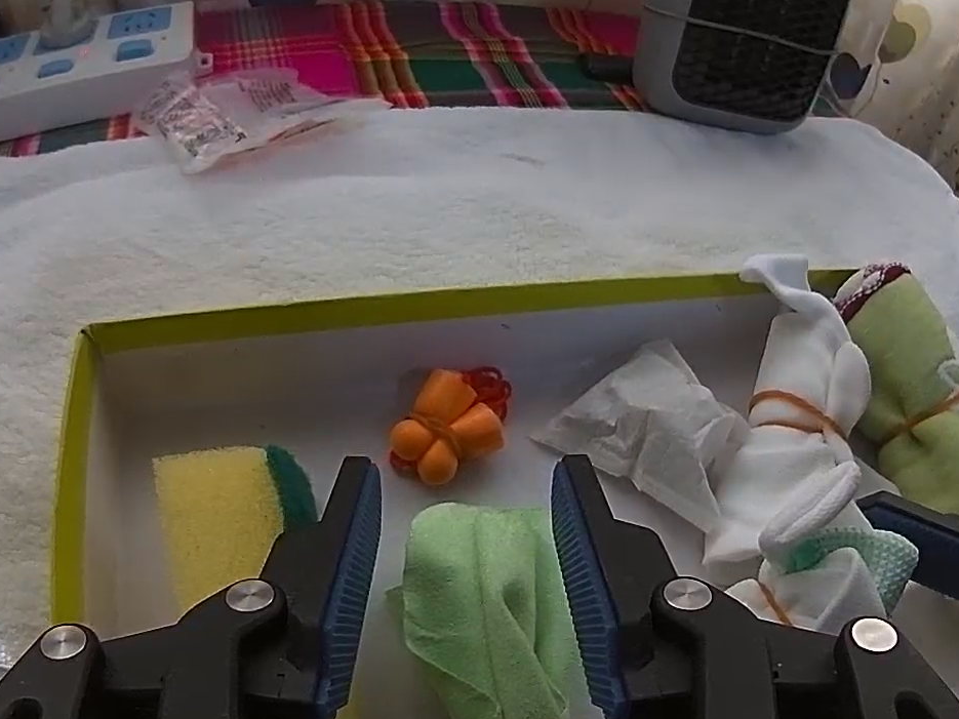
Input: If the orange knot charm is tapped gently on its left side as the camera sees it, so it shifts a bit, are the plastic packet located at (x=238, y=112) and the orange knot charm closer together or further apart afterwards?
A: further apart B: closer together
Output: A
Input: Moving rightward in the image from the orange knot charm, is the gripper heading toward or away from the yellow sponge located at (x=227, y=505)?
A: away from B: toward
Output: A
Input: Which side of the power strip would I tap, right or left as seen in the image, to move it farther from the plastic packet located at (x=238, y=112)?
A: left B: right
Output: B
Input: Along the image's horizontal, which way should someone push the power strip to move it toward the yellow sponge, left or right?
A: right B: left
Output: A
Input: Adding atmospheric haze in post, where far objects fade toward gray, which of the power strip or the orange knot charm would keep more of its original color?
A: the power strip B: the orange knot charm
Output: B
